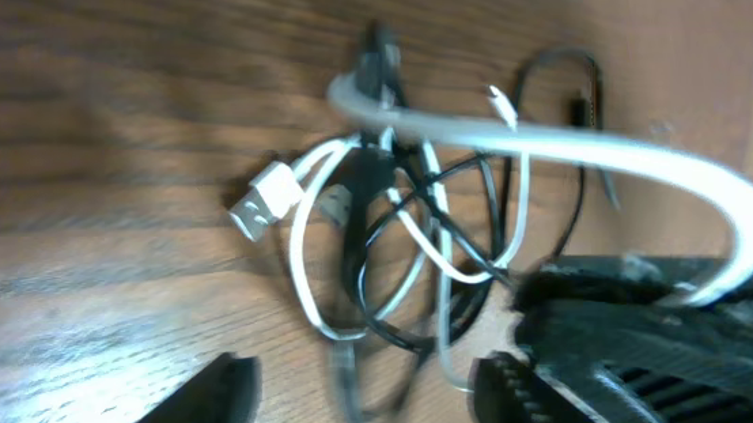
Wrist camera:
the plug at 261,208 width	16 mm
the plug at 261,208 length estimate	26 mm
